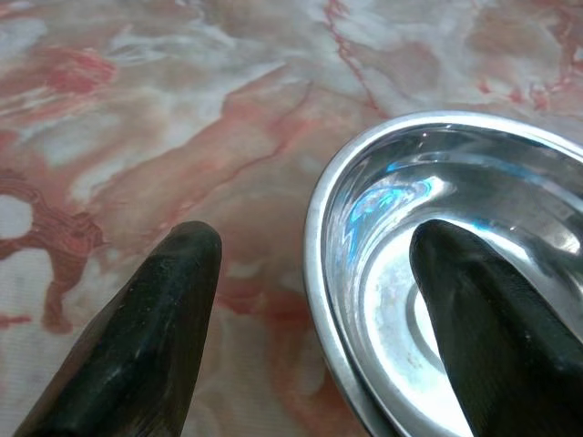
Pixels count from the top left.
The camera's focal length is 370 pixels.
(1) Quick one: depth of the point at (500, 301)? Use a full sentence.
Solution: Along the camera's viewing axis, the point at (500, 301) is 6 cm out.
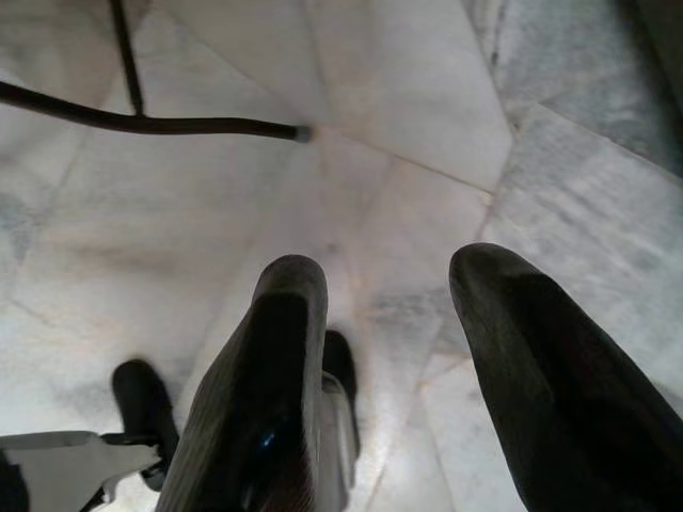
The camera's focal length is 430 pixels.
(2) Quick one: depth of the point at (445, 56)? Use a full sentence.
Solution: Along the camera's viewing axis, the point at (445, 56) is 68 cm out.
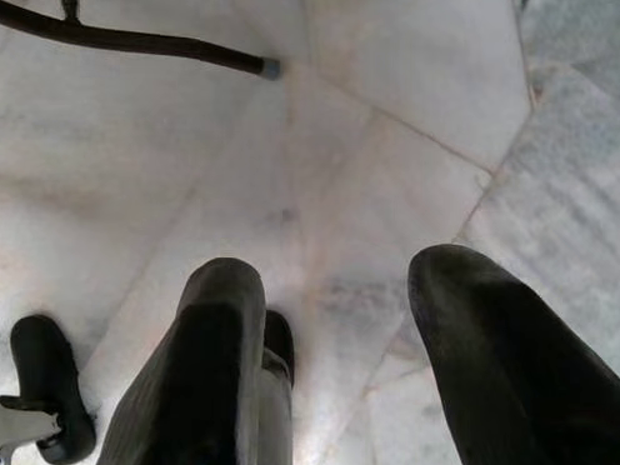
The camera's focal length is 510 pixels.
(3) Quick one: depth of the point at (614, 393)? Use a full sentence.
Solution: Along the camera's viewing axis, the point at (614, 393) is 6 cm out.
